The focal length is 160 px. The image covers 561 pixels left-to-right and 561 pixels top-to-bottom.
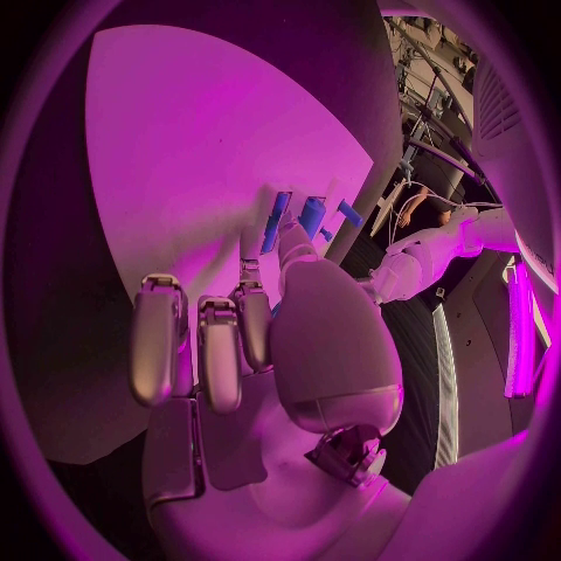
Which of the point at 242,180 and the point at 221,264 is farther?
the point at 221,264

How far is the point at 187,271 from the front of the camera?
0.359 feet

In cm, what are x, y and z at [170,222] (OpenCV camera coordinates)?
(-6.3, -2.7, 7.8)

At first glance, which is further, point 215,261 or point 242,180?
point 215,261

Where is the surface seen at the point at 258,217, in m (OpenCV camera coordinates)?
(-0.016, -0.044, 0.134)

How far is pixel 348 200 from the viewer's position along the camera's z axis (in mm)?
273

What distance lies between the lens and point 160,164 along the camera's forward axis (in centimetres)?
5.6

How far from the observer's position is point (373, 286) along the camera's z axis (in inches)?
12.92

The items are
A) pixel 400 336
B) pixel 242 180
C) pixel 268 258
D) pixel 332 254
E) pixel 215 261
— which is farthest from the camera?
pixel 400 336

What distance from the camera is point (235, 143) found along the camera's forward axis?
3.07 inches

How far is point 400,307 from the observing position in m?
1.63

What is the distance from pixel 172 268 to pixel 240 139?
0.08m

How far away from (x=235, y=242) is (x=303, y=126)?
0.10 metres

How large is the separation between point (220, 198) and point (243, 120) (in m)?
0.04

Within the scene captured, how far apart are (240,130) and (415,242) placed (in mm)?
417

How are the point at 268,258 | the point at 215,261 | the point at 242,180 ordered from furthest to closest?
the point at 268,258 → the point at 215,261 → the point at 242,180

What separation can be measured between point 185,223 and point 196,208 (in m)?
0.01

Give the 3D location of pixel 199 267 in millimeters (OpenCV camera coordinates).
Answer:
(-62, -8, 117)

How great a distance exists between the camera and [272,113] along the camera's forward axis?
0.263ft

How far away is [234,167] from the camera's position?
0.290ft

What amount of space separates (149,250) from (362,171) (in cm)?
33.1

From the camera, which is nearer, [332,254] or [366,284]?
[366,284]

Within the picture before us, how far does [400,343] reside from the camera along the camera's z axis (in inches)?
52.29
